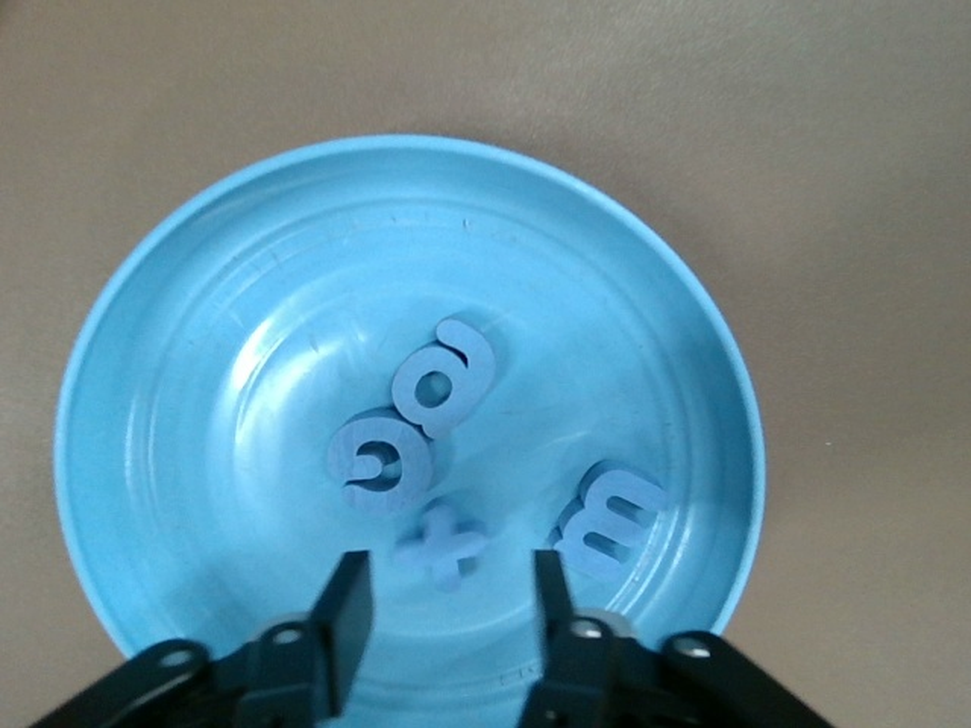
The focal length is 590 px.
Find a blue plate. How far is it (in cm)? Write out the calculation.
Pixel: (199, 351)
Edges: (55, 431), (762, 431)
Apparent span = 762 − 55 = 707 px
Physical span ≈ 19.2 cm
Depth = focal length × physical span / apparent span = 590 × 19.2 / 707 = 16.0 cm
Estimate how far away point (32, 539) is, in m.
0.198
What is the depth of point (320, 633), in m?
0.119
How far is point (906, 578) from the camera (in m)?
0.201
